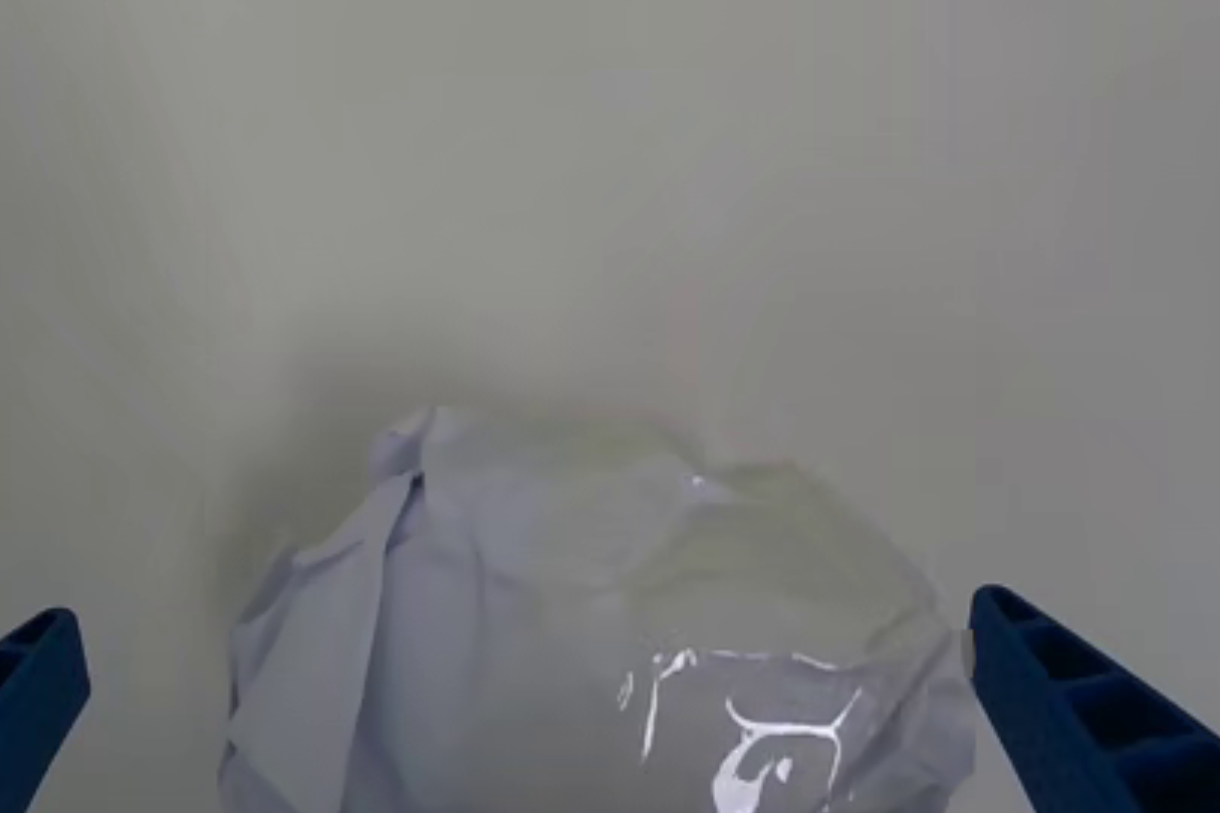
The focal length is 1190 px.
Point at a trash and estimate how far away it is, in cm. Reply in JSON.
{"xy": [525, 751], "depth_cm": 10.8}
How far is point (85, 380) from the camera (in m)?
0.162
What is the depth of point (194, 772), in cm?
14.8
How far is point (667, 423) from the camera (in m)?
0.176
